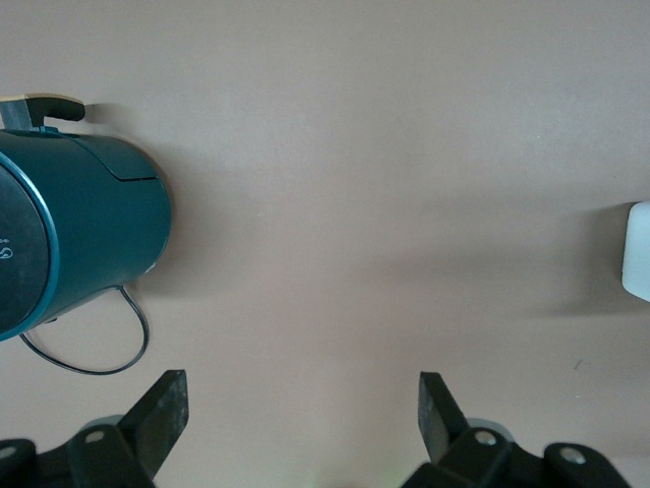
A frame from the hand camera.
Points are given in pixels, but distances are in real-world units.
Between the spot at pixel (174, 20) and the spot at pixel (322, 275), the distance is 427 millimetres.
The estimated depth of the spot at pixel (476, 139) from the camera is 576 millimetres.
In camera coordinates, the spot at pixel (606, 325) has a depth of 619 millimetres.
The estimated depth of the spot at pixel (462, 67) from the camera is 558 millimetres.
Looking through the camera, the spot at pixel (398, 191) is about 594 millimetres away.
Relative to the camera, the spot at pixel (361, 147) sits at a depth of 584 millimetres.
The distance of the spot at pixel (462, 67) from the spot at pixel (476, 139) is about 103 millimetres.
